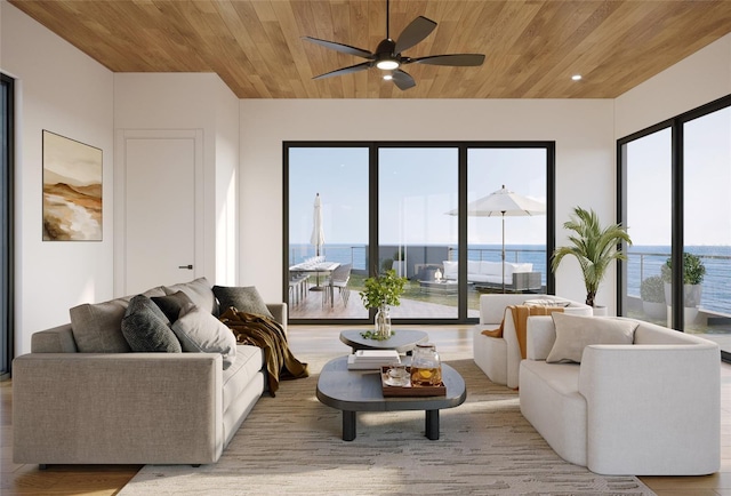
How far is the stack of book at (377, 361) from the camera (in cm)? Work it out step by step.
Edge pixels: (347, 360), (401, 360)
True size ≈ 35.8 cm
Size in pixels = 401 − 347 = 54 px
Focal length ≈ 510 px
Depth = focal length × true size / size in pixels = 510 × 35.8 / 54 = 338.1 cm
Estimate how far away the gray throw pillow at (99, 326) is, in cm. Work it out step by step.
Edge pixels: (69, 310), (126, 309)
True size ≈ 29.8 cm
Size in pixels = √((126 − 69)² + (310 − 309)²) = 57 px
Depth = focal length × true size / size in pixels = 510 × 29.8 / 57 = 266.6 cm
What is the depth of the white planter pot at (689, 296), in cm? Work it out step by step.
Edge pixels: (664, 294), (701, 296)
True size ≈ 38.6 cm
Size in pixels = √((701 − 664)² + (296 − 294)²) = 37 px
Depth = focal length × true size / size in pixels = 510 × 38.6 / 37 = 532.1 cm
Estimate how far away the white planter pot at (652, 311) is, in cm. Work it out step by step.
Edge pixels: (642, 308), (666, 311)
True size ≈ 29.0 cm
Size in pixels = √((666 − 642)² + (311 − 308)²) = 24 px
Depth = focal length × true size / size in pixels = 510 × 29.0 / 24 = 616.2 cm
